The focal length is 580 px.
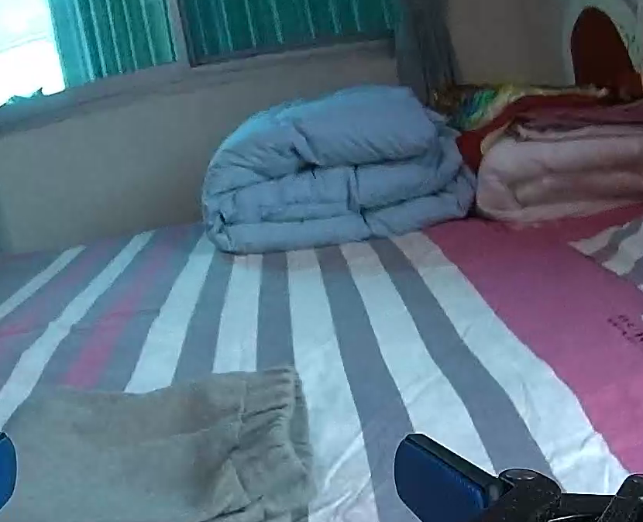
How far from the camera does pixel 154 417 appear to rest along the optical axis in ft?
1.602

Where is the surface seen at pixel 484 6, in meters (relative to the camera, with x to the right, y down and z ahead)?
(0.648, -0.952, 1.960)

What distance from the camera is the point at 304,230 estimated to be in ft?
3.719

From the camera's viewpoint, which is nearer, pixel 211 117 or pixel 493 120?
pixel 493 120

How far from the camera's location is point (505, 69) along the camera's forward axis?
202.7 cm

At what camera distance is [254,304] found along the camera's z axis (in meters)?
0.865

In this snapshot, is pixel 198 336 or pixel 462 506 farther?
pixel 198 336

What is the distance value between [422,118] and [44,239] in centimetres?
142.8

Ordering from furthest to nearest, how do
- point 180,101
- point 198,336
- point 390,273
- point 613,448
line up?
point 180,101, point 390,273, point 198,336, point 613,448

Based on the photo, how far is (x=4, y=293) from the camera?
3.788ft

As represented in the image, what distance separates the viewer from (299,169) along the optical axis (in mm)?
1152

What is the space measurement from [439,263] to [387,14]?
139.4cm

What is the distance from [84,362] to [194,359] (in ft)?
0.547

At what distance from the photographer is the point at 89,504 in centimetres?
38.0

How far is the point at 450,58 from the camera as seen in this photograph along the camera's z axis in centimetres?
193.7

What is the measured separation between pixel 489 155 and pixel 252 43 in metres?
1.176

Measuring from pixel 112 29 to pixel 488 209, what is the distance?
150.5 cm

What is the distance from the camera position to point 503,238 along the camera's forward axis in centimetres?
101.5

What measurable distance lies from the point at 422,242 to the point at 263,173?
1.122ft

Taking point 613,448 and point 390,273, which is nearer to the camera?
point 613,448

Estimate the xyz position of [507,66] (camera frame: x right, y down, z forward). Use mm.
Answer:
(731, -737, 2023)

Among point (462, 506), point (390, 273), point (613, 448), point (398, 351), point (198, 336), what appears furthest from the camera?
point (390, 273)

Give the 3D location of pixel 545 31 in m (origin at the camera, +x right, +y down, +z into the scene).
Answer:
(0.794, -0.783, 1.758)
